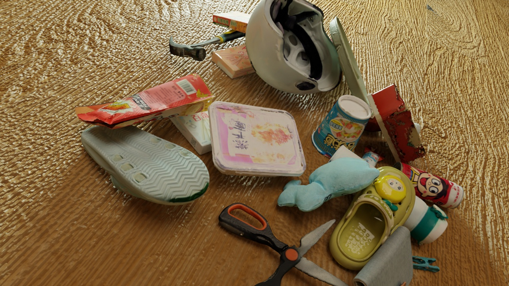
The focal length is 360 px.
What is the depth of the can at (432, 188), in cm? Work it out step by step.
Opposite edges: (393, 166), (463, 194)
Real span across the view ≈ 15.1 cm
Span in pixels = √((463 - 393)² + (194 - 166)²) = 75 px
Distance from the camera = focal length × real span / span in pixels = 360 × 15.1 / 75 = 72.5 cm
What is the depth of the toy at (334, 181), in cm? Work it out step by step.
Opposite edges: (277, 204), (369, 165)
Real span across the view ≈ 16.8 cm
Span in pixels = √((369 - 277)² + (204 - 165)²) = 100 px
Distance from the camera = focal length × real span / span in pixels = 360 × 16.8 / 100 = 60.5 cm
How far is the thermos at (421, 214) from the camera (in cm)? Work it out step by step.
Opposite edges: (343, 145), (440, 236)
Real span across the view ≈ 24.2 cm
Span in pixels = √((440 - 343)² + (236 - 145)²) = 133 px
Distance from the camera = focal length × real span / span in pixels = 360 × 24.2 / 133 = 65.5 cm
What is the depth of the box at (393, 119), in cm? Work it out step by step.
Opposite edges: (381, 90), (413, 160)
Real span across the view ≈ 15.9 cm
Span in pixels = √((413 - 381)² + (160 - 90)²) = 77 px
Distance from the camera = focal length × real span / span in pixels = 360 × 15.9 / 77 = 74.3 cm
